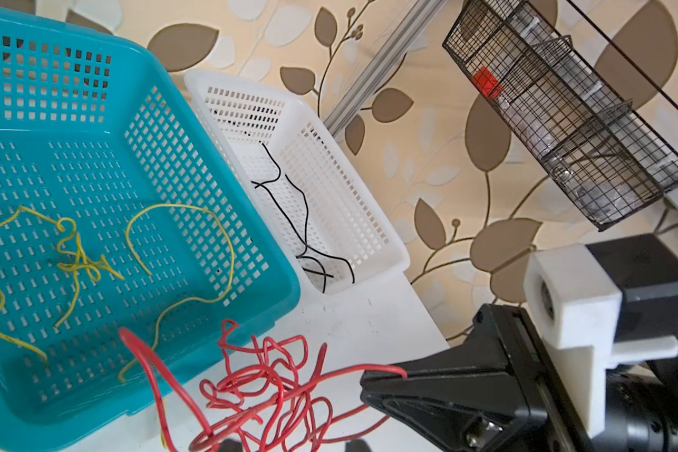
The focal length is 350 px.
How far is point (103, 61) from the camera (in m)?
0.40
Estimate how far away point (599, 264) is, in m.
0.14
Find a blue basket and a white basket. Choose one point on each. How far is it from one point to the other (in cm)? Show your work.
Blue basket: pixel (2, 108), depth ≈ 35.6 cm
White basket: pixel (252, 115), depth ≈ 58.0 cm
Gap across the image ≈ 23.8 cm
Depth gap = 58.0 - 35.6 = 22.4 cm
Straight-line distance = sqrt(gap across the image^2 + depth gap^2) = sqrt(23.8^2 + 22.4^2) = 32.7 cm
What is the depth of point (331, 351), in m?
0.50
